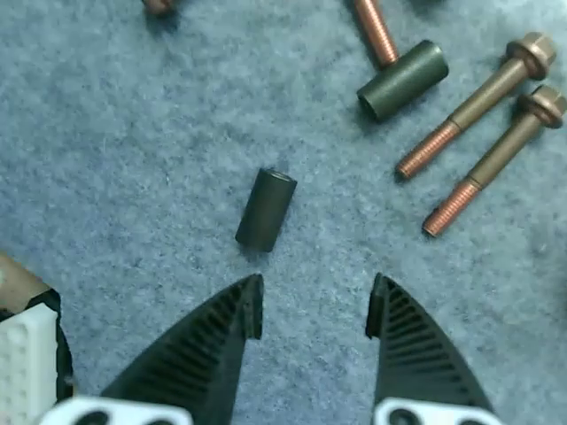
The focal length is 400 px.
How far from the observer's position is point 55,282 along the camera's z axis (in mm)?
196

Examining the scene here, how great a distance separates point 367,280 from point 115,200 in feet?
0.406

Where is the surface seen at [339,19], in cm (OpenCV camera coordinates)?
(2.0, -8.3, 17.2)

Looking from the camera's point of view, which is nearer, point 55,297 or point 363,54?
point 363,54

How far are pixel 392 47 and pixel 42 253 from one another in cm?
18.8

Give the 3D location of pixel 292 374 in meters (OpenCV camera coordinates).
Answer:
(0.000, 0.078, 0.193)

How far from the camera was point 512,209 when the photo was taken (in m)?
0.176

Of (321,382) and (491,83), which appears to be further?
(321,382)

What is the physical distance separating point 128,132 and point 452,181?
14.8cm

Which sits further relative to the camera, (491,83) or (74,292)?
(74,292)

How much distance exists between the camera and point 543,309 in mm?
181

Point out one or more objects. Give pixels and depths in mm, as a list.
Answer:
- bare bolt [467,114]: 165 mm
- sleeved bolt [403,80]: 160 mm
- loose sleeve [267,210]: 171 mm

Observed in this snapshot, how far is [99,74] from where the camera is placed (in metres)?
0.182

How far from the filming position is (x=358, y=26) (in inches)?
6.75

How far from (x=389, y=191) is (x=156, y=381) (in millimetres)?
128

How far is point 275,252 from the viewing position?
0.613 feet

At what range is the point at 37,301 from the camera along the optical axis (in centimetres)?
19.9

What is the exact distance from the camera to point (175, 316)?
0.194 meters
